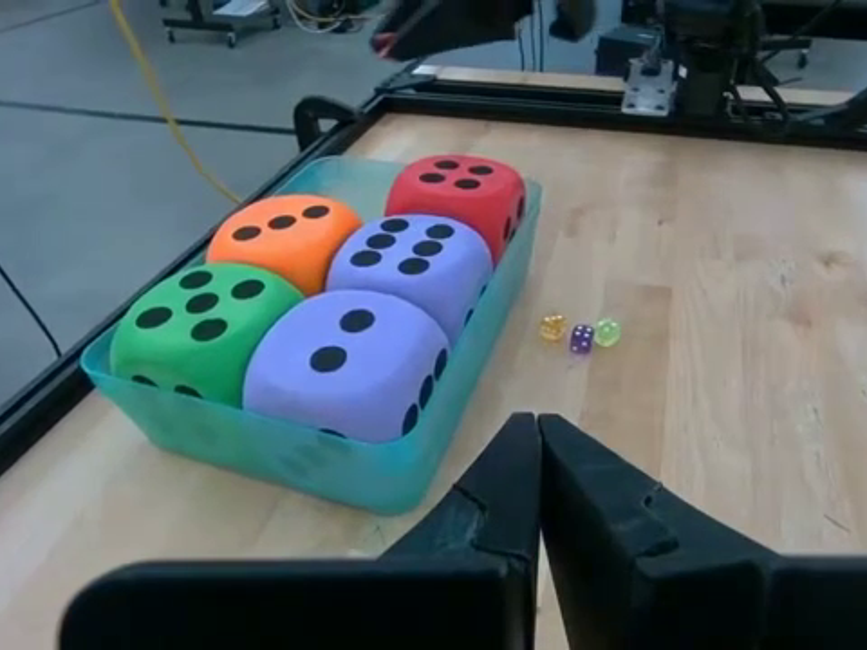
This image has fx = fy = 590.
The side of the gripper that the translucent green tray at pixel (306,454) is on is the left.
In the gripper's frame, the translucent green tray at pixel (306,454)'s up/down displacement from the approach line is 8.8cm down.
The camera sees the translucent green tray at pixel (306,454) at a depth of 26.6cm.
